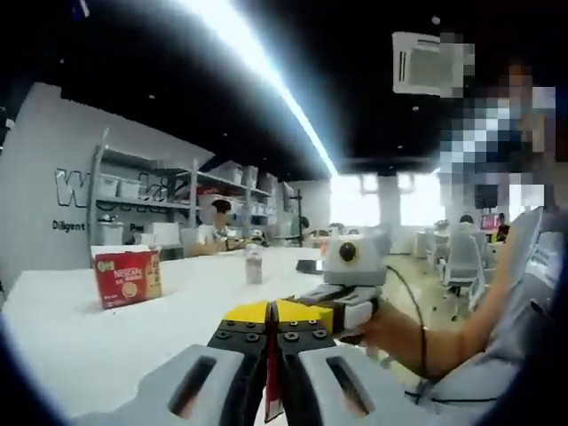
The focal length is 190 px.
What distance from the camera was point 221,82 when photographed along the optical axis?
5.981 ft

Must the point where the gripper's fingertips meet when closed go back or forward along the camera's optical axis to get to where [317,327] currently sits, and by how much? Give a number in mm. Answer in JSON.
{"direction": "back", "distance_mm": 54}

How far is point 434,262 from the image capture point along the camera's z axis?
8.789 ft

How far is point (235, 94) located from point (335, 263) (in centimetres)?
260.9

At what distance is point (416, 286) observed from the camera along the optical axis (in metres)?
2.111

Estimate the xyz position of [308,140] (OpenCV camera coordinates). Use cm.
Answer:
(61.3, -151.9, 355.8)

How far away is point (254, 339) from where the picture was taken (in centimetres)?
6.2

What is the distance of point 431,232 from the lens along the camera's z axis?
304.8 centimetres

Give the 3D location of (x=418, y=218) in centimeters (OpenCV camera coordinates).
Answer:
(371.7, 8.1, 395.1)

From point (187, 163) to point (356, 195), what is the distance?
4.190 metres

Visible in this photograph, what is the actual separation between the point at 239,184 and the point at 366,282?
3676 mm

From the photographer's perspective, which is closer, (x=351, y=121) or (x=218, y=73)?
(x=218, y=73)

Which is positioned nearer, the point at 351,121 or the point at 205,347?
the point at 205,347

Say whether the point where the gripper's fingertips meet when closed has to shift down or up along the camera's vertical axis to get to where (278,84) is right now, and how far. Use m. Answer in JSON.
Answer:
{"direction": "up", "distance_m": 1.543}

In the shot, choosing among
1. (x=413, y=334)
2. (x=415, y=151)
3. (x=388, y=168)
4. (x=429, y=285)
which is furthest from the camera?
(x=388, y=168)

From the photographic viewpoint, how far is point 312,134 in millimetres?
2949

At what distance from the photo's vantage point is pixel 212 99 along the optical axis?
212.9 cm

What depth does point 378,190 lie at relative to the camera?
4548mm

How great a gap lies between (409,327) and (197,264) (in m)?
1.157

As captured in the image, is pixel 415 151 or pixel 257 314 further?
pixel 415 151

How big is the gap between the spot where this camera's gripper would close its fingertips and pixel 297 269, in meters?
0.896

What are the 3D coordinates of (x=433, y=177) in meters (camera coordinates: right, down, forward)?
(4.297, -1.068, 3.772)

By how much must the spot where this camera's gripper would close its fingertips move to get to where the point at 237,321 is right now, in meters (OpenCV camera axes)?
(-0.017, -0.001, -0.048)

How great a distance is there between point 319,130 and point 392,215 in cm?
302.9

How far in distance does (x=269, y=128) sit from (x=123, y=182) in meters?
2.495

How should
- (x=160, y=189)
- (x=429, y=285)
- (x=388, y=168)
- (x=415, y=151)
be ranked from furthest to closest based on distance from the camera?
(x=388, y=168) > (x=415, y=151) > (x=160, y=189) > (x=429, y=285)

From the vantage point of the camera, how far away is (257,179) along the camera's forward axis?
4.925m
